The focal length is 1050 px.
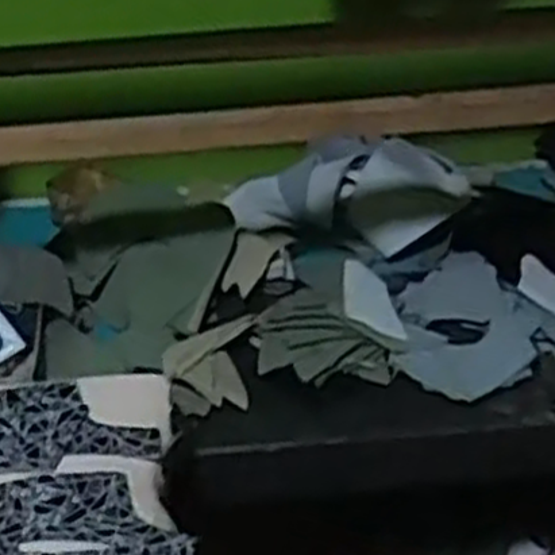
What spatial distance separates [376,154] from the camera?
1.07m

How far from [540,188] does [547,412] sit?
34.9 centimetres

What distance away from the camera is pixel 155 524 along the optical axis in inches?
27.35

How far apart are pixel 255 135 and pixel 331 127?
6.4 cm

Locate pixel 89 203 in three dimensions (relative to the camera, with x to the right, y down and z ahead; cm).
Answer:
(-20.3, -8.0, 113.6)

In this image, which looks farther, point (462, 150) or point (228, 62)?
point (462, 150)

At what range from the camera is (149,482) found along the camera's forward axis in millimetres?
719

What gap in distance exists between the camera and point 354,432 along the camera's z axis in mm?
923

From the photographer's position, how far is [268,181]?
1.15m

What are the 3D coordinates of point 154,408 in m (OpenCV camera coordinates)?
(-0.089, 0.095, 0.758)

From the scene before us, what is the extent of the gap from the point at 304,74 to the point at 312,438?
345 millimetres

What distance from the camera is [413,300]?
1.05 meters

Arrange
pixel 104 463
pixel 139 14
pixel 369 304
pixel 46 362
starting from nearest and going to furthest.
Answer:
pixel 104 463, pixel 46 362, pixel 369 304, pixel 139 14

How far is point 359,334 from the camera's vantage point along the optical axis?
99.9cm

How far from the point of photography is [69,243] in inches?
41.08

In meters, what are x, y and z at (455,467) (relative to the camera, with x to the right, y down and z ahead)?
(0.162, 0.173, 0.960)

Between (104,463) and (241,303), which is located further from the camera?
(241,303)

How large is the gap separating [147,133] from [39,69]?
0.20 meters

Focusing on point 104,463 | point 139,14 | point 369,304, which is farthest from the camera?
point 139,14

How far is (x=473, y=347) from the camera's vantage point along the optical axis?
3.287 ft

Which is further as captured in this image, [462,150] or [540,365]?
[462,150]

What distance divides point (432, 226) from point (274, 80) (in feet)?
0.77

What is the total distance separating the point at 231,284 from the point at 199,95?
181mm
